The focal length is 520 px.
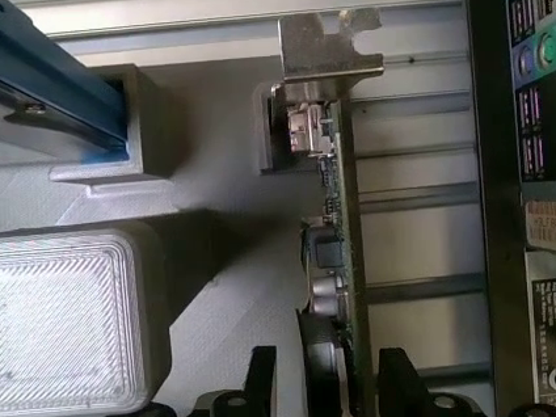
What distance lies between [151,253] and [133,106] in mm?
107

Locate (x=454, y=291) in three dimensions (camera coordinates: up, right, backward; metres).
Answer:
(-0.036, 0.076, -0.220)

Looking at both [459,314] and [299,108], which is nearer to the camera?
[299,108]

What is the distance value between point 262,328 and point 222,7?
0.455 ft

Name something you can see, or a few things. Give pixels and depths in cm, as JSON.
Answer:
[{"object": "thin green gpu card", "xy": [342, 211], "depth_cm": 13.8}, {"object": "translucent white ribbed square block", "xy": [55, 324], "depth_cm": 7.6}, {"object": "matte grey moulded tray", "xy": [219, 165], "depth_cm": 21.9}]

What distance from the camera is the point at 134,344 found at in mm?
77

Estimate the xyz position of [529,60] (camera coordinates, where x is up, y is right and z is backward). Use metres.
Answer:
(0.055, 0.094, -0.188)

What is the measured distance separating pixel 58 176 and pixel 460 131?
0.161 meters

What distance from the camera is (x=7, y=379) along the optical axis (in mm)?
76

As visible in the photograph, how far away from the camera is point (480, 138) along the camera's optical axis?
0.668 ft

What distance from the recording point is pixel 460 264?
220 millimetres

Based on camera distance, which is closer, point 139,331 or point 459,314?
point 139,331

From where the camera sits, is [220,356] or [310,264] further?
[220,356]

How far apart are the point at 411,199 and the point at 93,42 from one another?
0.502 feet

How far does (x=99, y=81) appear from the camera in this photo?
154 mm

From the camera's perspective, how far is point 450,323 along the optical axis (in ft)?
0.722

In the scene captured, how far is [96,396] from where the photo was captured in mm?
76

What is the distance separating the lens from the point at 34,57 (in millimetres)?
113
